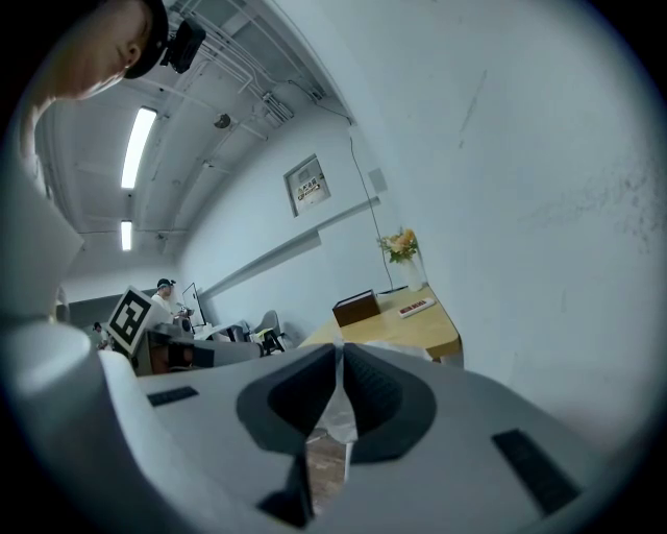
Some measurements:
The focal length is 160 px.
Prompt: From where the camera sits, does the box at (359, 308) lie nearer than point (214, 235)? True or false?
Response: true

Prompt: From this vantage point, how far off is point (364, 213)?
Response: It's about 135.3 centimeters away.

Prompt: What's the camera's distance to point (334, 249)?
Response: Approximately 150.1 centimeters.

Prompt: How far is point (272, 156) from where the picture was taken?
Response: That's 170.0 centimeters.

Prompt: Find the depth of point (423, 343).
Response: Close to 33.3 centimeters.

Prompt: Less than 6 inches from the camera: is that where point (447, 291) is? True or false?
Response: false

